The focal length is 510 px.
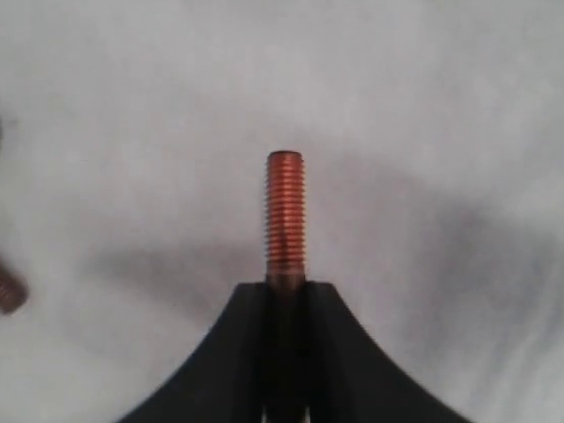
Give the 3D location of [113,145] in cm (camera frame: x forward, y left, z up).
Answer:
(14.9, 5.0, 2.0)

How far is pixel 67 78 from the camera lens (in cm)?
14.8

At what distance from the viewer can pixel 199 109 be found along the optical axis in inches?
5.63

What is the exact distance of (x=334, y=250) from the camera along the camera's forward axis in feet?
0.470

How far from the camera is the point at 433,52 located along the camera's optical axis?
0.131 metres

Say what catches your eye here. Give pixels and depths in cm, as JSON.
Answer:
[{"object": "copper bolt", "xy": [286, 213], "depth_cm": 11.0}]

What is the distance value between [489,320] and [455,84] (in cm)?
6.4

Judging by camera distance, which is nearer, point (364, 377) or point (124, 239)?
point (364, 377)

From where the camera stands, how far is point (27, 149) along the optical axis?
0.504 ft

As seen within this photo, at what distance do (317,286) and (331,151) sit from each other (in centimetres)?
4.2

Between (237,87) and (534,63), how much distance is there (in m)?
0.077

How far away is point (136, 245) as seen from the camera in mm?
153

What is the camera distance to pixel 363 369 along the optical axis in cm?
8.2

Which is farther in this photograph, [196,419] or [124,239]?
[124,239]

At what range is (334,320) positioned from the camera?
9.7cm

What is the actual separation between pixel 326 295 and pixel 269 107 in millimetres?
57

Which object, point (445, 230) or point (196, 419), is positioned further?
point (445, 230)

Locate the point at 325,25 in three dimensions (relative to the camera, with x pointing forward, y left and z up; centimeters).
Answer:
(13.4, -1.2, 5.0)
